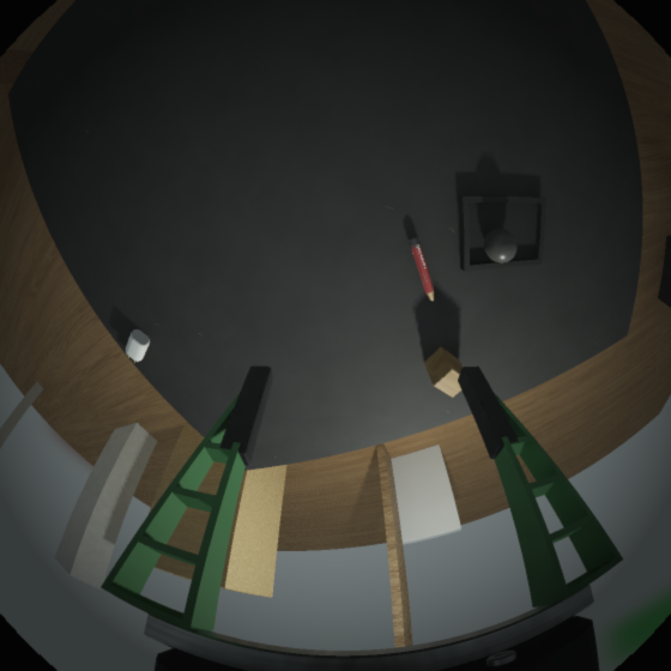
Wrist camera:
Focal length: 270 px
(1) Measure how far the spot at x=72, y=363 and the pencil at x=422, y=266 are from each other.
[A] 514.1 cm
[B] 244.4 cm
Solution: [B] 244.4 cm
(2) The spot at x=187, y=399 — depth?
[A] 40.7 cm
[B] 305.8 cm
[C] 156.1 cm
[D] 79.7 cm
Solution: [A] 40.7 cm
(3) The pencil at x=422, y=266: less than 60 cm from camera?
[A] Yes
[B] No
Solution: [A] Yes
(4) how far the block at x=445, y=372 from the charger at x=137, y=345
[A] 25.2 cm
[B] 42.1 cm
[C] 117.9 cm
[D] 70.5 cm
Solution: [B] 42.1 cm
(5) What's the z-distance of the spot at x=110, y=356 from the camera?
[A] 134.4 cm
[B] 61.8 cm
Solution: [A] 134.4 cm
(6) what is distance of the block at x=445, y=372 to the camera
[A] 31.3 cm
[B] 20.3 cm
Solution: [A] 31.3 cm
